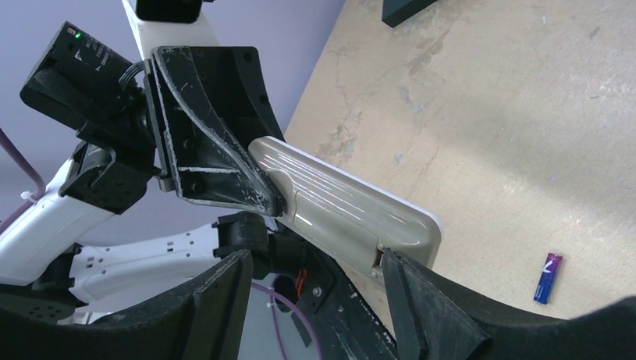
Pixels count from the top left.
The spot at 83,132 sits 28.2 cm from the camera.
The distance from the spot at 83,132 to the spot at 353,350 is 38.4 cm.
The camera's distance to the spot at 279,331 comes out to 56.9 cm.
